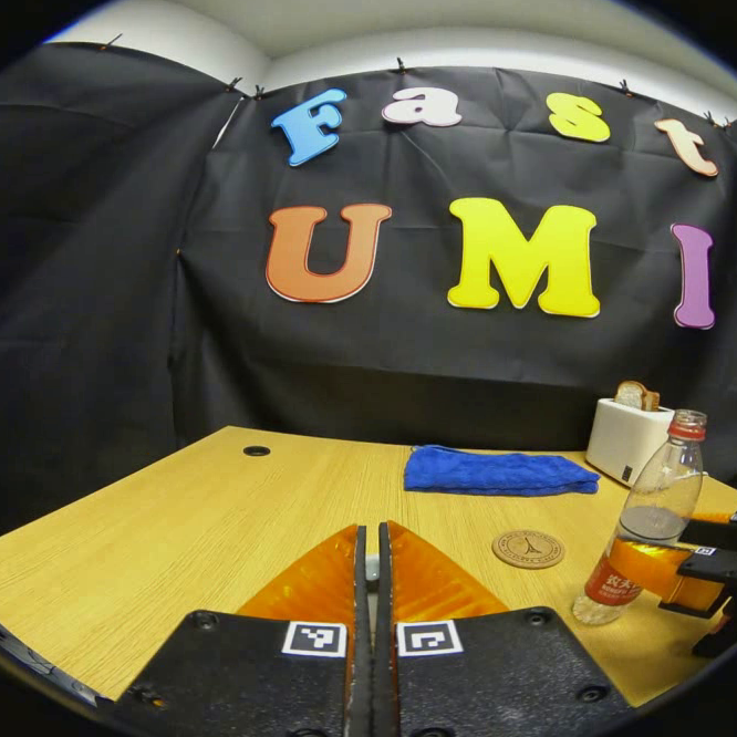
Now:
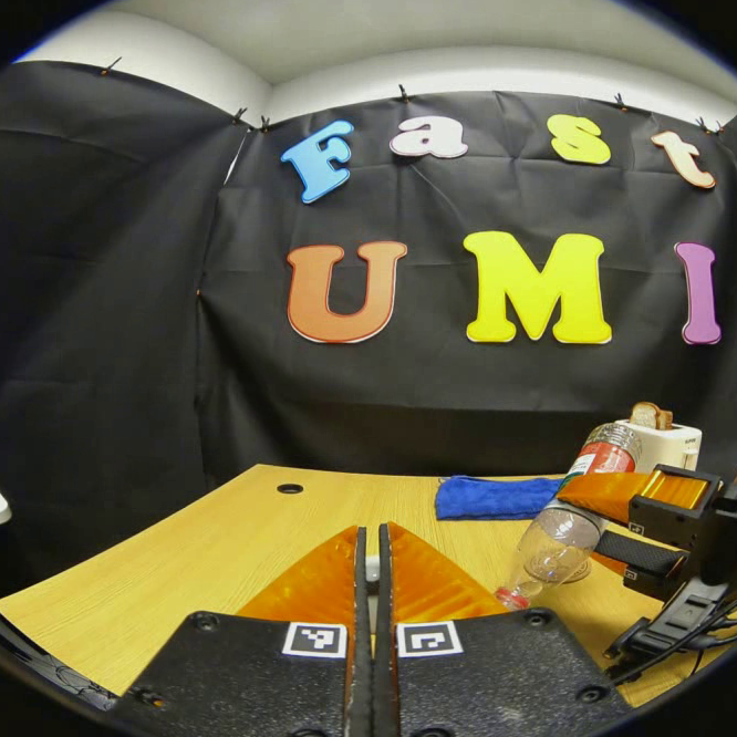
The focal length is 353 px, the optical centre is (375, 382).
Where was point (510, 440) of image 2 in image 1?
[487, 411]
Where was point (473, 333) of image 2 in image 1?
[454, 298]
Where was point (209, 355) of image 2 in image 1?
[186, 316]
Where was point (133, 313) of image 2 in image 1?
[111, 272]
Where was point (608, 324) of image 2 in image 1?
[596, 298]
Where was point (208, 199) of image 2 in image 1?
[195, 162]
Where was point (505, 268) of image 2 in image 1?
[491, 234]
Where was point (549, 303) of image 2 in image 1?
[535, 272]
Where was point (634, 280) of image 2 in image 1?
[627, 257]
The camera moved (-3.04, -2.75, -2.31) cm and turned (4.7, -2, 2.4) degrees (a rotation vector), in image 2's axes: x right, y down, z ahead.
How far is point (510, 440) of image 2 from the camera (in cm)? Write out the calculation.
In image 1: (487, 411)
Lens distortion: too large to triangulate
Depth by eye: about 72.7 cm
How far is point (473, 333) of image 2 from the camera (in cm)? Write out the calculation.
In image 1: (454, 298)
Lens distortion: too large to triangulate
Depth by eye: about 75.3 cm
